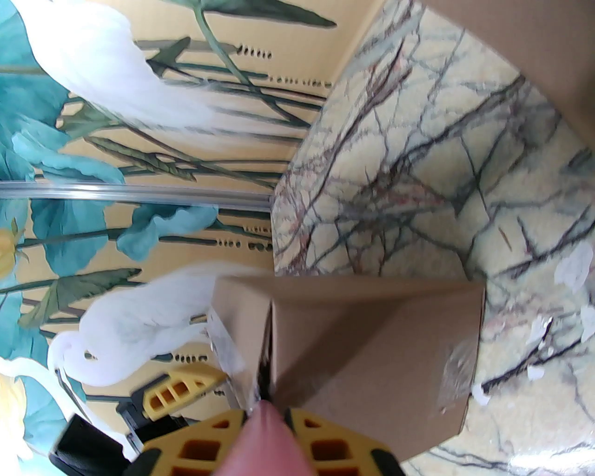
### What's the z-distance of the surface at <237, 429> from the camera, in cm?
7.2

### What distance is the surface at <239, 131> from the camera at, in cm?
59.1

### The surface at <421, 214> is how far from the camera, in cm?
26.7

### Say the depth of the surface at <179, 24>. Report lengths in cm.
34.9

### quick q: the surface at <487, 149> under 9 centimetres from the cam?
Nope

